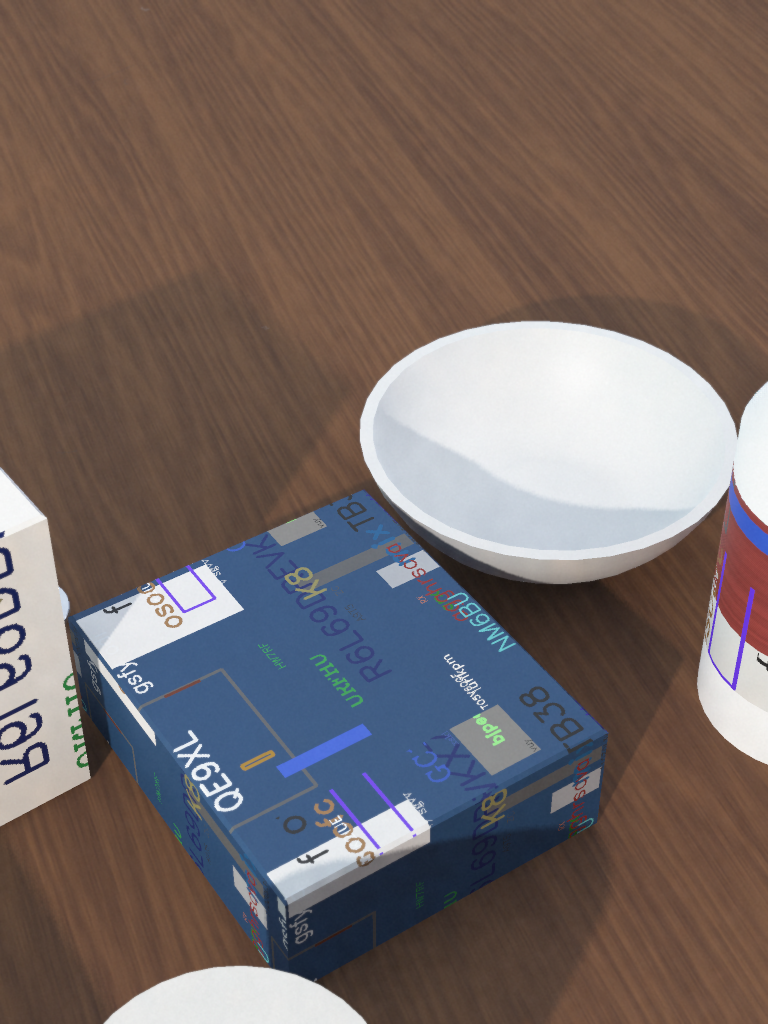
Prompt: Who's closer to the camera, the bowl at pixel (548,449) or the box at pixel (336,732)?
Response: box

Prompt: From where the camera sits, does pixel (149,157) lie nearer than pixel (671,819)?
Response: no

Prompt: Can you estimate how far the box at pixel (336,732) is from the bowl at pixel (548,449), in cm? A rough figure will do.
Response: 13

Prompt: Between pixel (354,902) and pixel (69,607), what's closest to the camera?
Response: pixel (354,902)

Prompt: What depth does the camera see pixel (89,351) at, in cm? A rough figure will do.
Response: 48

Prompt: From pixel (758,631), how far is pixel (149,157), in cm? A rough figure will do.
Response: 29

